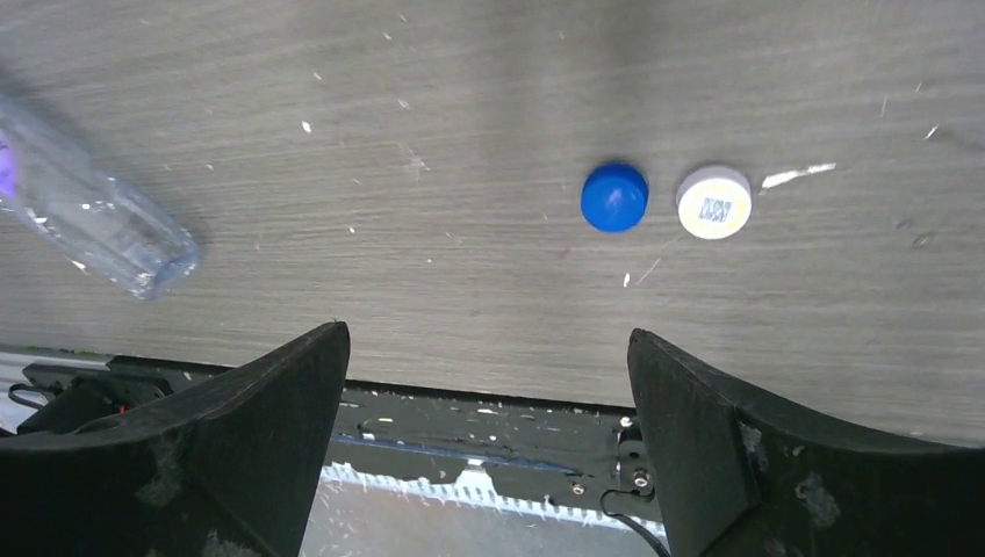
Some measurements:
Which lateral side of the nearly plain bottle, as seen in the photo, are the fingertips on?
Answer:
right
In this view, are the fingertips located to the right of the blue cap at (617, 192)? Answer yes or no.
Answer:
no
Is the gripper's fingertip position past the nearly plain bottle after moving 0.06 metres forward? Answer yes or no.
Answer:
no
